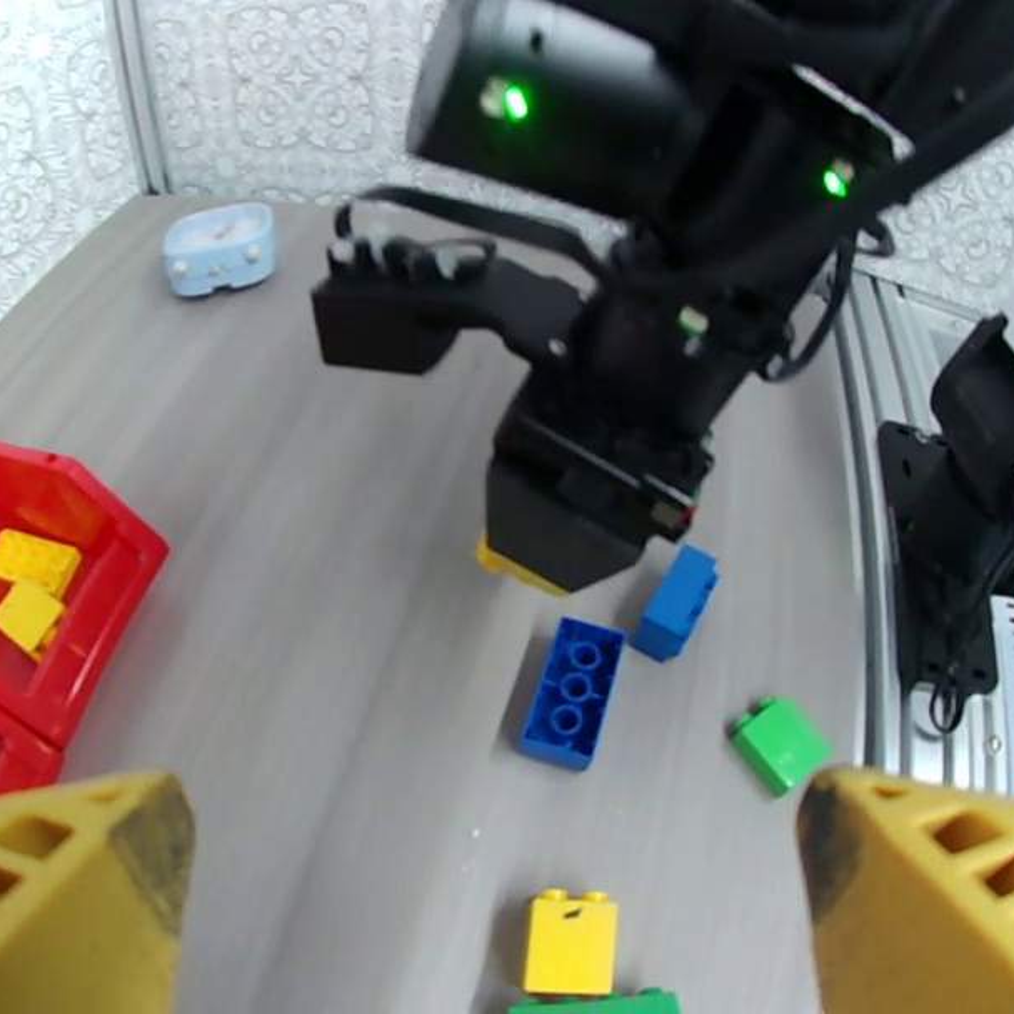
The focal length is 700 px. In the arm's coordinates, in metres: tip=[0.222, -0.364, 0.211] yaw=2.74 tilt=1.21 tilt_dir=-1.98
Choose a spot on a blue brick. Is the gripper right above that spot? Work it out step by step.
Blue brick: at (562, 731)
Spot straight below the gripper: (481, 936)
Gap right in the image ≈ 0.037 m
Gap up in the image ≈ 0.092 m
Image right, in the arm's axes = (cos(yaw), sin(yaw)) = (cos(2.74), sin(2.74)) = (-0.920, 0.391)
Image up, in the arm's axes = (-sin(yaw), cos(yaw)) = (-0.391, -0.920)
Move = gap right × image right + gap up × image up = 0.037 × (-0.920, 0.391) + 0.092 × (-0.391, -0.920) = (-0.070, -0.070) m
New position = tip + move = (0.222, -0.364) + (-0.070, -0.070) = (0.152, -0.434) m
Length of the move = √((-0.070)² + (-0.070)²) = 0.099 m
Lined up (within 0.02 m)? 0.099 ≥ 0.02, so no
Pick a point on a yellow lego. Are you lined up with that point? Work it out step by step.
Yellow lego: at (571, 934)
Spot straight below the gripper: (481, 936)
Gap right in the image ≈ 0.033 m
Gap up in the image ≈ -0.003 m
Image right, in the arm's axes = (cos(yaw), sin(yaw)) = (cos(2.74), sin(2.74)) = (-0.920, 0.391)
Image up, in the arm's axes = (-sin(yaw), cos(yaw)) = (-0.391, -0.920)
Move = gap right × image right + gap up × image up = 0.033 × (-0.920, 0.391) + (-0.003) × (-0.391, -0.920) = (-0.029, 0.016) m
New position = tip + move = (0.222, -0.364) + (-0.029, 0.016) = (0.193, -0.348) m
Length of the move = √((-0.029)² + 0.016²) = 0.033 m
Lined up (within 0.02 m)? 0.033 ≥ 0.02, so no
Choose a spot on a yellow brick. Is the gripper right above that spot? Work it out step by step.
Yellow brick: at (20, 557)
Spot straight below the gripper: (481, 936)
Gap right in the image ≈ -0.265 m
Gap up in the image ≈ 0.170 m
Image right, in the arm's axes = (cos(yaw), sin(yaw)) = (cos(2.74), sin(2.74)) = (-0.920, 0.391)
Image up, in the arm's axes = (-sin(yaw), cos(yaw)) = (-0.391, -0.920)
Move = gap right × image right + gap up × image up = -0.265 × (-0.920, 0.391) + 0.170 × (-0.391, -0.920) = (0.177, -0.260) m
New position = tip + move = (0.222, -0.364) + (0.177, -0.260) = (0.399, -0.624) m
Length of the move = √(0.177² + (-0.260)²) = 0.315 m
Lined up (within 0.02 m)? 0.315 ≥ 0.02, so no
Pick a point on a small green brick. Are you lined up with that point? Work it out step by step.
Small green brick: at (774, 737)
Spot straight below the gripper: (481, 936)
Gap right in the image ≈ 0.132 m
Gap up in the image ≈ 0.077 m
Image right, in the arm's axes = (cos(yaw), sin(yaw)) = (cos(2.74), sin(2.74)) = (-0.920, 0.391)
Image up, in the arm's axes = (-sin(yaw), cos(yaw)) = (-0.391, -0.920)
Move = gap right × image right + gap up × image up = 0.132 × (-0.920, 0.391) + 0.077 × (-0.391, -0.920) = (-0.152, -0.019) m
New position = tip + move = (0.222, -0.364) + (-0.152, -0.019) = (0.070, -0.383) m
Length of the move = √((-0.152)² + (-0.019)²) = 0.153 m
Lined up (within 0.02 m)? 0.153 ≥ 0.02, so no
